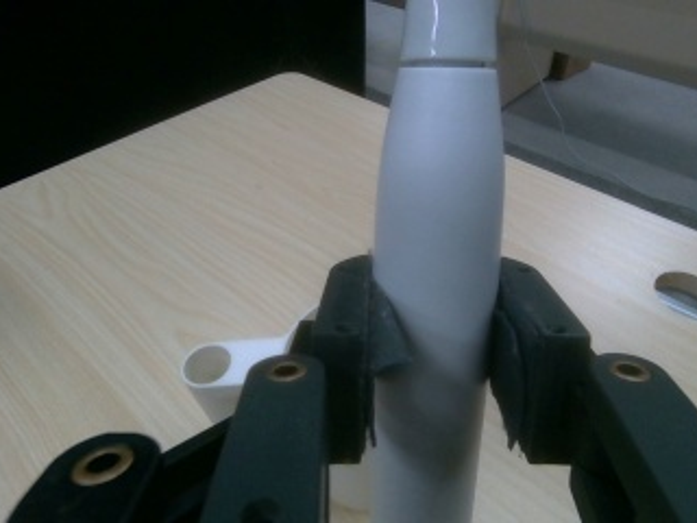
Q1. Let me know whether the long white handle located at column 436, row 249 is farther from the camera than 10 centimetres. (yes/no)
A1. No.

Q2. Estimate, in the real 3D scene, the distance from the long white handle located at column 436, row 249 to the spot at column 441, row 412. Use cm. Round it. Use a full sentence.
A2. The actual distance between the long white handle located at column 436, row 249 and the spot at column 441, row 412 is close to 3 centimetres.

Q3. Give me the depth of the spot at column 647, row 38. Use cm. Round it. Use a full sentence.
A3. Looking through the camera, the spot at column 647, row 38 is about 133 centimetres away.

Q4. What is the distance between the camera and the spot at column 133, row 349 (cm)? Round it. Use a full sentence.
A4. The distance between the lens and the spot at column 133, row 349 is 33 centimetres.

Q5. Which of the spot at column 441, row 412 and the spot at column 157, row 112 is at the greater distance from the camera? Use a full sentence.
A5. Comparing how far the spot at column 441, row 412 and the spot at column 157, row 112 are from the camera, the farther is the spot at column 157, row 112.

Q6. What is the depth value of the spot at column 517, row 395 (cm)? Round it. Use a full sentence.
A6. Seen from the camera, the spot at column 517, row 395 lies at a depth of 8 centimetres.

